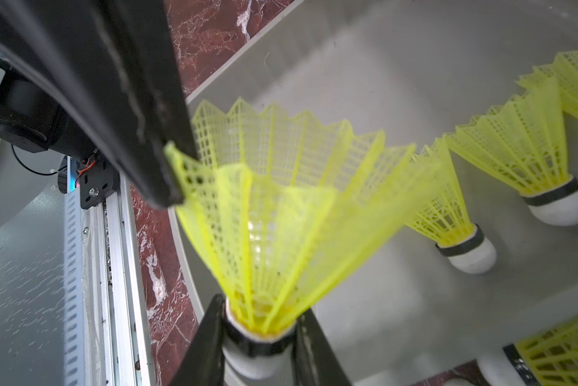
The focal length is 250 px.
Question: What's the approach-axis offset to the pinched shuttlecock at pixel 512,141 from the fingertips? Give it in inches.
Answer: That'd be 2.9 in.

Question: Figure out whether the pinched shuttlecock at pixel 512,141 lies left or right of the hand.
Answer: Right, as far as I can tell.

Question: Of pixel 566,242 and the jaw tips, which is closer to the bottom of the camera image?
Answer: The jaw tips are closer to the bottom edge than pixel 566,242.

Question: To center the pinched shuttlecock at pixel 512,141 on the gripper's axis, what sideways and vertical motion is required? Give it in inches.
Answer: Go 5.9 in right and 1.3 in up.

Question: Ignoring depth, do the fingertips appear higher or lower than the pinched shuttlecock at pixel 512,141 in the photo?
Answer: In the photo, the fingertips appear lower than the pinched shuttlecock at pixel 512,141.

